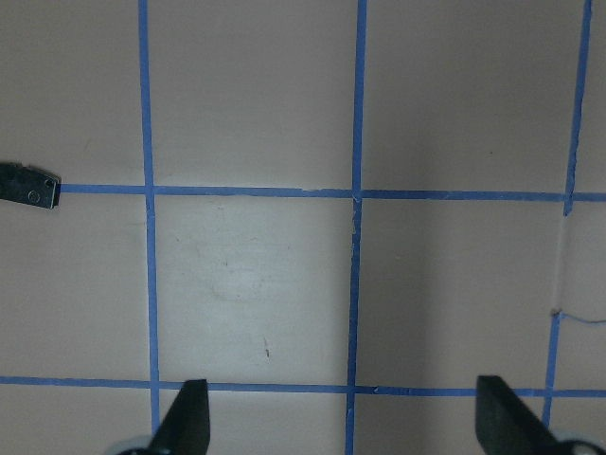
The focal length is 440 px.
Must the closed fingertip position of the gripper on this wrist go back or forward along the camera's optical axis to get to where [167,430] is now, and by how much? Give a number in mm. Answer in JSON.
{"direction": "back", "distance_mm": 46}

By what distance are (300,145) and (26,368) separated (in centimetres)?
42.7

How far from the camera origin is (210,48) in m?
0.478

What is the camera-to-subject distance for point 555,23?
475mm

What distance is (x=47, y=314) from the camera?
0.521 m

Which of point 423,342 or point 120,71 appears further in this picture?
point 423,342

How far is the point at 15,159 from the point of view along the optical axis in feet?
1.624

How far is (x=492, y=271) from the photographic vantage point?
0.515 m

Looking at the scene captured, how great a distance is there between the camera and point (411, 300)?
51.9 centimetres

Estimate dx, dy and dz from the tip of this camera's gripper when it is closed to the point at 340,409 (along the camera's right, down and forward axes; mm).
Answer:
(29, 166, 378)

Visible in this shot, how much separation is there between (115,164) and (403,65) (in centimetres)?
34.1

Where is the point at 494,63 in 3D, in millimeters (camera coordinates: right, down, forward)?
(206, -179, 481)

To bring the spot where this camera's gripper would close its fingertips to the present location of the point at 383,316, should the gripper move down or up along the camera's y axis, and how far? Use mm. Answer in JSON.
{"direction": "down", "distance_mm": 48}

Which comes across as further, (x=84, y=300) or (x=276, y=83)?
(x=84, y=300)

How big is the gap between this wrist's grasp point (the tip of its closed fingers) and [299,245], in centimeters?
35.2

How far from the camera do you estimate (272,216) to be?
505mm

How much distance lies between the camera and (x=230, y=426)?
0.541 m

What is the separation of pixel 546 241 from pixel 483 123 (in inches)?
6.17

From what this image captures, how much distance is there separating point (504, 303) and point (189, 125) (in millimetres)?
420

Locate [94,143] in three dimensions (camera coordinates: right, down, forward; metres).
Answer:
(-0.240, -0.094, 0.493)

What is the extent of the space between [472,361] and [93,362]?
45.9 cm

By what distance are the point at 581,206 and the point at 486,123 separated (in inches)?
5.86

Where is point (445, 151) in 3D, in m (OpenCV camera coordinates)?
(0.156, -0.085, 0.495)

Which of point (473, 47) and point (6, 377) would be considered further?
point (6, 377)

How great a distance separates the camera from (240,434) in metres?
0.543
